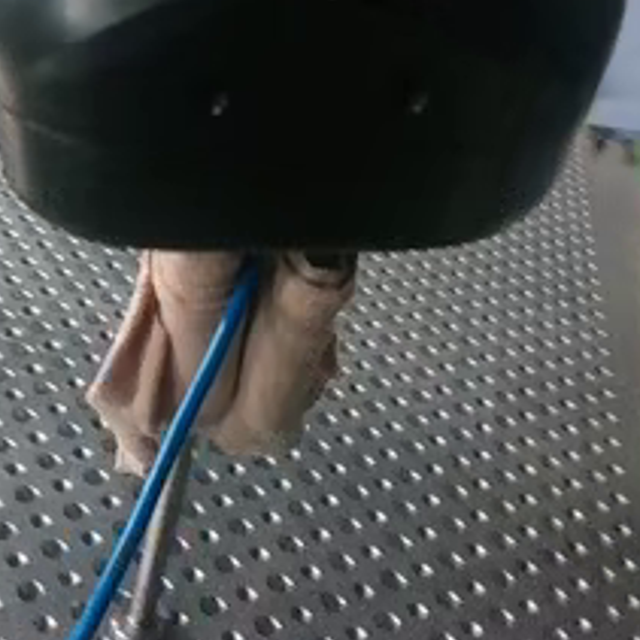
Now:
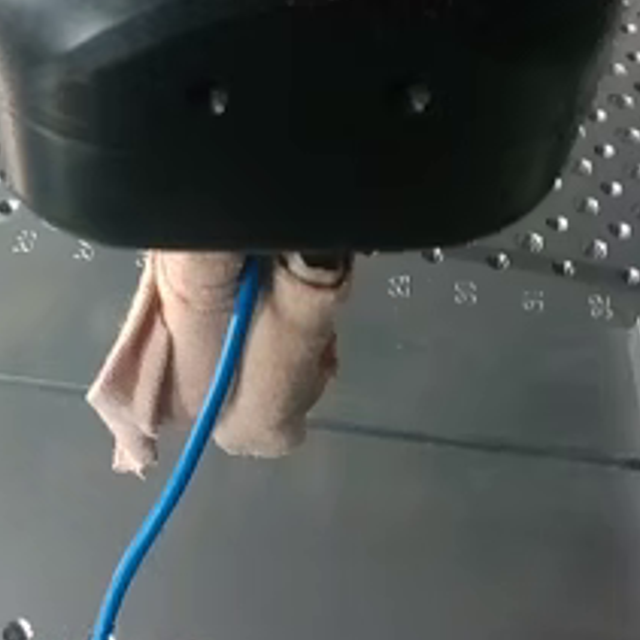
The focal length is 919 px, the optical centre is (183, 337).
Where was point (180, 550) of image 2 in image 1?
out of view
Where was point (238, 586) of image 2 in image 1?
out of view
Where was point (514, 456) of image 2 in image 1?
out of view
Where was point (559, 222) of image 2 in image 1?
out of view
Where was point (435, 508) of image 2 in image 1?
out of view
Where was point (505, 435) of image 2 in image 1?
out of view
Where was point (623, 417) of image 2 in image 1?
out of view
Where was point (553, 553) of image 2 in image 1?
out of view
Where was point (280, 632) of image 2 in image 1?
out of view
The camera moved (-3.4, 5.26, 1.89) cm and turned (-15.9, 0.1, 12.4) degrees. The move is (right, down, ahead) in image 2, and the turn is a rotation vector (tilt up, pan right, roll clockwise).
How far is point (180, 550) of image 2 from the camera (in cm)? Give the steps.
Match in image 1: out of view, so can't triangulate
Depth by eye ≈ 22.8 cm
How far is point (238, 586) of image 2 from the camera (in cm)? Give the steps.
Match in image 1: out of view, so can't triangulate
Depth by eye ≈ 22.2 cm
